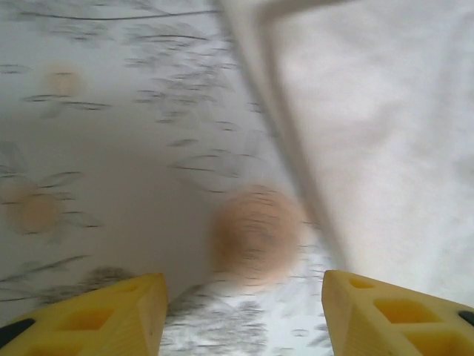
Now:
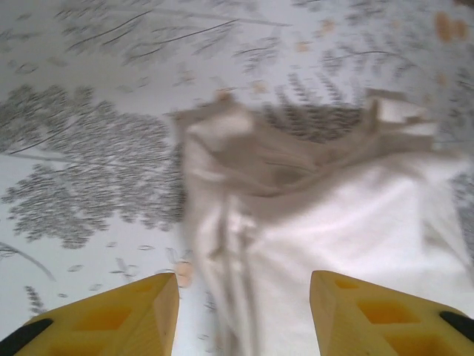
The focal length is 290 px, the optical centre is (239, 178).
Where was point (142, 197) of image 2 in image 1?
out of view
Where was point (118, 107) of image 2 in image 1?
out of view
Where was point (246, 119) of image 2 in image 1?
out of view
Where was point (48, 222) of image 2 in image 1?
out of view
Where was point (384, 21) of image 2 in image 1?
out of view
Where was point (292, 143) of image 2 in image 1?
out of view
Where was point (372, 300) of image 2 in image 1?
on the gripper
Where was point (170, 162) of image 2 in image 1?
out of view
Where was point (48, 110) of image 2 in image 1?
out of view
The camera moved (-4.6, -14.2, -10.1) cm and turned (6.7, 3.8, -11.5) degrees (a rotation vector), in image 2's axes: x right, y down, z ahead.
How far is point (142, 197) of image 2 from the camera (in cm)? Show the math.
In image 1: out of view, so can't triangulate
Depth ≈ 17.6 cm
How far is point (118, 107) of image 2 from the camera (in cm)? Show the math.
In image 1: out of view, so can't triangulate
Depth ≈ 17.3 cm
